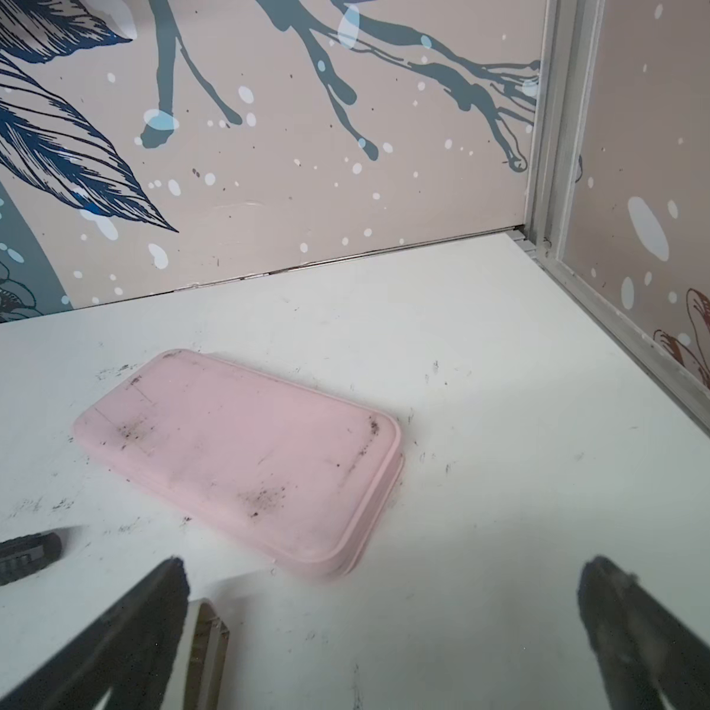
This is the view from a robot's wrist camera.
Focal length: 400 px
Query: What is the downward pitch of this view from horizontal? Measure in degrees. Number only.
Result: 38
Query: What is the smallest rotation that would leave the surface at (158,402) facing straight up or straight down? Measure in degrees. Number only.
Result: 0
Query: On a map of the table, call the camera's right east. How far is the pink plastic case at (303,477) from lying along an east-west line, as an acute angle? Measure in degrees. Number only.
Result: 30
